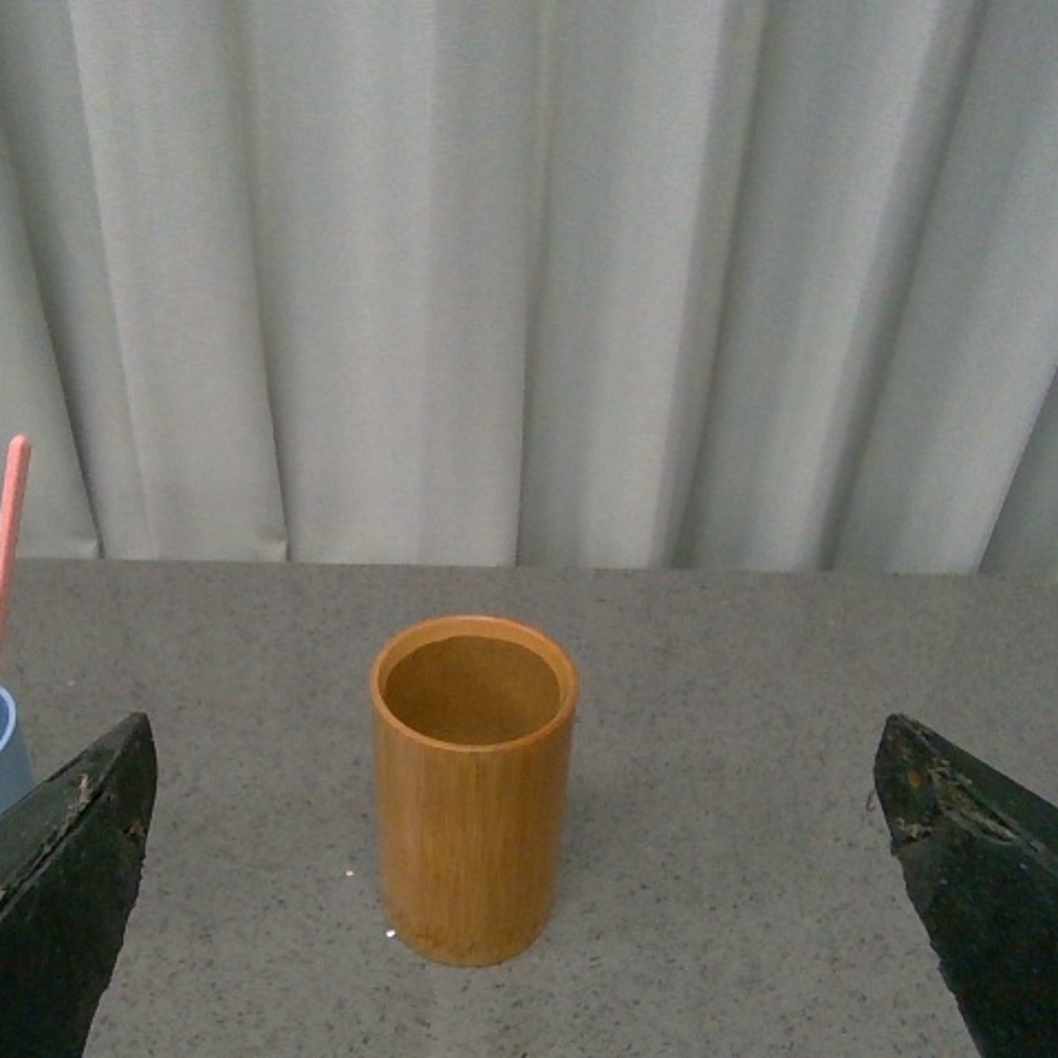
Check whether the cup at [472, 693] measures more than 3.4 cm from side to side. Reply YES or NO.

YES

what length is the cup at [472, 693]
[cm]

15.0 cm

